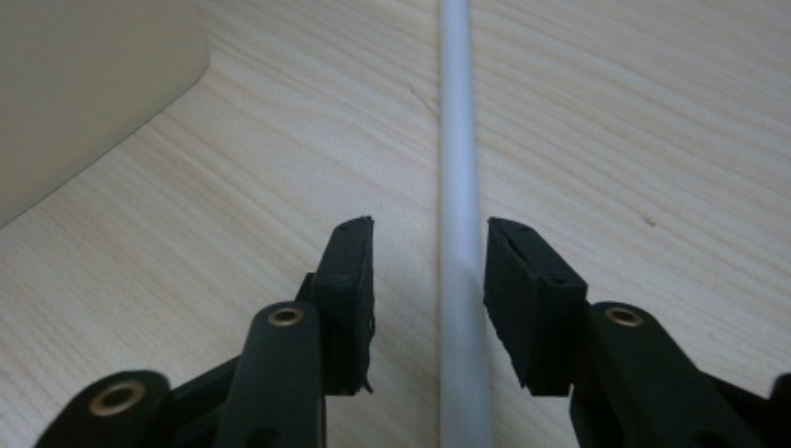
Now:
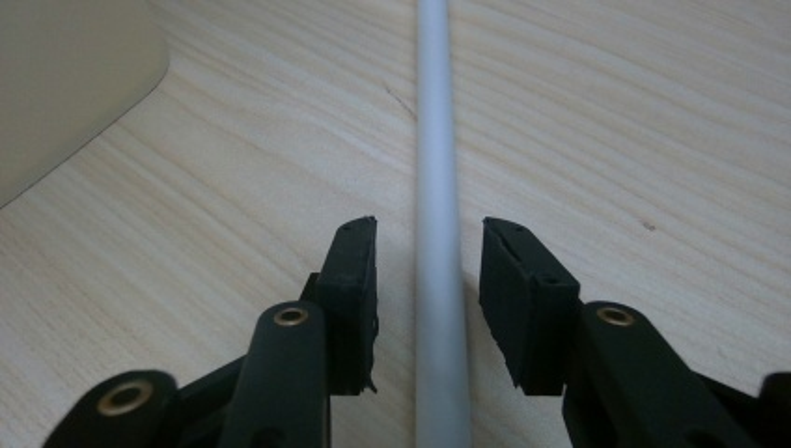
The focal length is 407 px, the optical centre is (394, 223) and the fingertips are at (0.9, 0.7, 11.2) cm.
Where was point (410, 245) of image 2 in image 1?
[434, 235]
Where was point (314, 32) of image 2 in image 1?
[344, 35]
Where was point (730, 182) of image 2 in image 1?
[724, 185]
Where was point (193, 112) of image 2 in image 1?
[232, 105]
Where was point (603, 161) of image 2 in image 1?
[609, 163]
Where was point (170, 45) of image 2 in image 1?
[211, 43]
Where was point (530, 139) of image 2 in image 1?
[543, 140]
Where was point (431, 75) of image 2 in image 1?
[454, 79]
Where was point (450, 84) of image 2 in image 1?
[471, 88]
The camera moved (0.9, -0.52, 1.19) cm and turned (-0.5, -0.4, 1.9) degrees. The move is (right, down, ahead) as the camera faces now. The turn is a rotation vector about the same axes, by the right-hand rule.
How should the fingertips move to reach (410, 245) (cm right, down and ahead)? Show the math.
In image 1: (434, 235)
Lens distortion: small
With the camera's turn undone = (434, 235) rotated by (0.5, 0.4, -1.9) degrees = (437, 230)
Disparity in x = 437 − 410 = 27 px
Pixels from centre = 437 − 394 = 43 px
Depth = (focal length × move right − pixels from centre × move ahead) / disparity = (407 × 0.9 − 43 × 1.19) / 27 = (366.3 − 51.17) / 27 = 315.13 / 27 = 11.7 cm
Right of the camera = (x − centre x) × depth / focal length = (410 − 394) × 11.7 / 407 = 0.5 cm
Down from the camera = (y − centre y) × depth / focal length = (245 − 223) × 11.7 / 407 = 0.6 cm
From the fingertips = (right, down, depth) − fingertips = (0.5, 0.6, 11.7) − (0.9, 0.7, 11.2) = (-0.4, -0.1, 0.5) cm
Is that point where the fingertips would close? yes
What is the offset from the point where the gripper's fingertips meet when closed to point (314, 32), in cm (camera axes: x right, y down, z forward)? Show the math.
In image 1: (344, 35)
Lens distortion: small
With the camera's turn undone = (344, 35) rotated by (0.5, 0.4, -1.9) degrees = (340, 33)
Disparity in x = 340 − 314 = 26 px
Pixels from centre = 340 − 394 = -54 px
Depth = (focal length × move right − pixels from centre × move ahead) / disparity = (407 × 0.9 − (-54) × 1.19) / 26 = (366.3 − (-64.26)) / 26 = 430.56 / 26 = 16.6 cm
Right of the camera = (x − centre x) × depth / focal length = (314 − 394) × 16.6 / 407 = -3.3 cm
Down from the camera = (y − centre y) × depth / focal length = (32 − 223) × 16.6 / 407 = -7.8 cm
From the fingertips = (right, down, depth) − fingertips = (-3.3, -7.8, 16.6) − (0.9, 0.7, 11.2) = (-4.2, -8.5, 5.4) cm
Is that point where the fingertips would close? no
